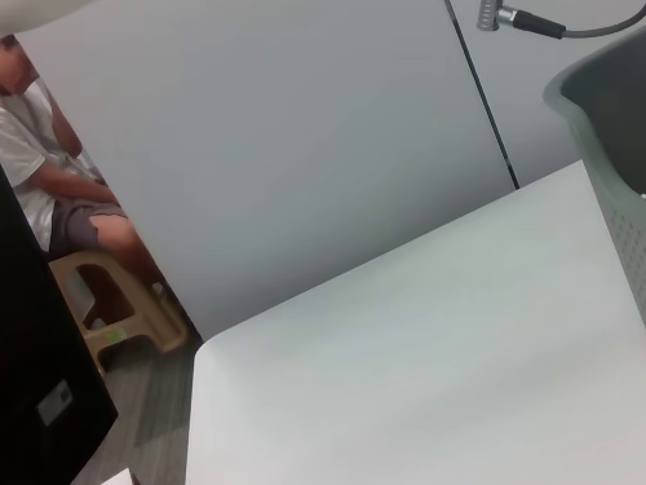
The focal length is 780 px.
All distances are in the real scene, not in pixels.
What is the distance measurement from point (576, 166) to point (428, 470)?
39.2 centimetres

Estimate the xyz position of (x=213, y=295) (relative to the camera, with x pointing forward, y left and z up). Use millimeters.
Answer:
(865, 119, -58)

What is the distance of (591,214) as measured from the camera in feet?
2.211

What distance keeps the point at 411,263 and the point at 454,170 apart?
130 mm

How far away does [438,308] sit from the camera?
0.653m

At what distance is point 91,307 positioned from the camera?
103.36 inches

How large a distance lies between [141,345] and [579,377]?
2.262 meters

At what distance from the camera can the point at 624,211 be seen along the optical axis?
36.1cm

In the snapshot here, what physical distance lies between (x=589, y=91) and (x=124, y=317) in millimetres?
2267

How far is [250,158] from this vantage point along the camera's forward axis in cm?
80.0

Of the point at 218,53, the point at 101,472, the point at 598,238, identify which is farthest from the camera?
the point at 101,472

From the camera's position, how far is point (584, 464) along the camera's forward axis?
1.456 feet

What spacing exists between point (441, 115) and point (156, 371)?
1799 mm

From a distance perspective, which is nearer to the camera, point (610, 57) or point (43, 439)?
point (610, 57)

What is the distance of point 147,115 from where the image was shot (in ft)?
2.550

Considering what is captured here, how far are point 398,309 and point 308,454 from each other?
0.166m

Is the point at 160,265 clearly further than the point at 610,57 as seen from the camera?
Yes

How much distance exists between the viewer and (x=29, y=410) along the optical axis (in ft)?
2.790

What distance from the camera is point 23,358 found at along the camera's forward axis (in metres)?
0.847

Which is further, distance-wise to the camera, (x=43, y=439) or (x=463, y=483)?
(x=43, y=439)

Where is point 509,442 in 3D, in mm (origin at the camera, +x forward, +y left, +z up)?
(485, -116, -124)

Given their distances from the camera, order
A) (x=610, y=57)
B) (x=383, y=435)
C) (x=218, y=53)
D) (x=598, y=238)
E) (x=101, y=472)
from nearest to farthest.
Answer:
1. (x=610, y=57)
2. (x=383, y=435)
3. (x=598, y=238)
4. (x=218, y=53)
5. (x=101, y=472)

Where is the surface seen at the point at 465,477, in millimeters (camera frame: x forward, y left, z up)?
(478, -87, -143)
